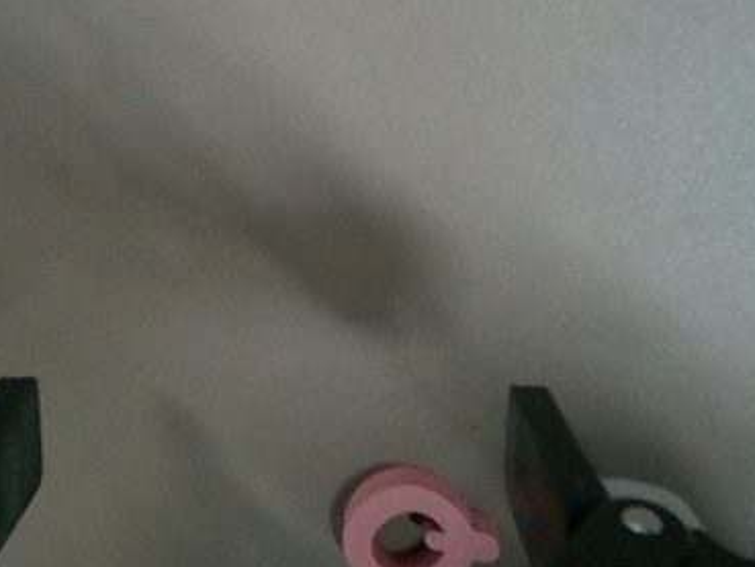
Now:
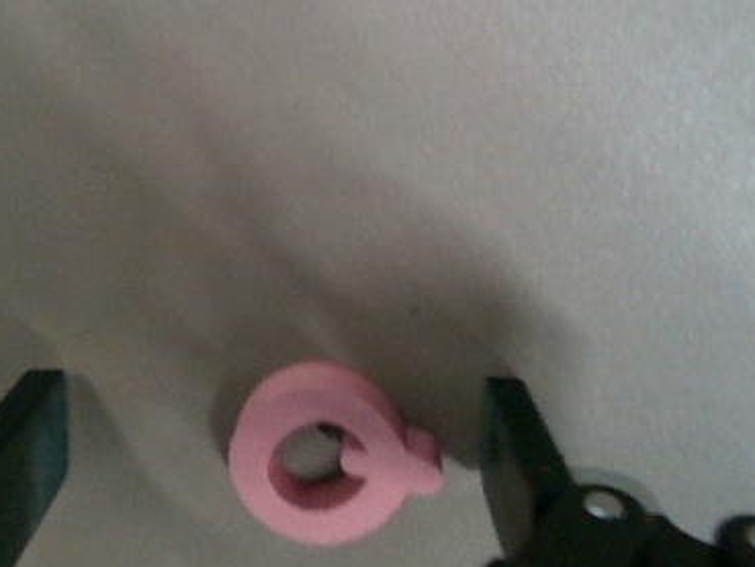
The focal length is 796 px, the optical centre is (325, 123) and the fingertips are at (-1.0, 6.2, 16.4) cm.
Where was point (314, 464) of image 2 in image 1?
[404, 542]
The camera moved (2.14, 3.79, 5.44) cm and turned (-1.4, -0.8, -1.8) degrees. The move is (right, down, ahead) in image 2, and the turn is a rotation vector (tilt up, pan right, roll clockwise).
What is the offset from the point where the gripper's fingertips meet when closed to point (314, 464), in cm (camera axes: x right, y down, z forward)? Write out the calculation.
Match in image 1: (404, 542)
Lens distortion: small
Without the rotation = (404, 542) rotated by (1.4, 0.8, 1.8) degrees = (401, 520)
Disparity in x = 401 - 314 = 87 px
Pixels from centre = 401 - 325 = 76 px
Depth = (focal length * move right - pixels from centre * move ahead) / disparity = (796 * 2.14 - 76 * 5.44) / 87 = (1703.44 - 413.44) / 87 = 1290 / 87 = 14.8 cm
Right of the camera = (x - centre x) * depth / focal length = (314 - 325) * 14.8 / 796 = -0.2 cm
Down from the camera = (y - centre y) * depth / focal length = (464 - 123) * 14.8 / 796 = 6.3 cm
Offset = (right, down, depth) - fingertips = (-0.2, 6.3, 14.8) - (-1.0, 6.2, 16.4) = (0.8, 0.1, -1.6) cm
Is that point where the fingertips would close? yes
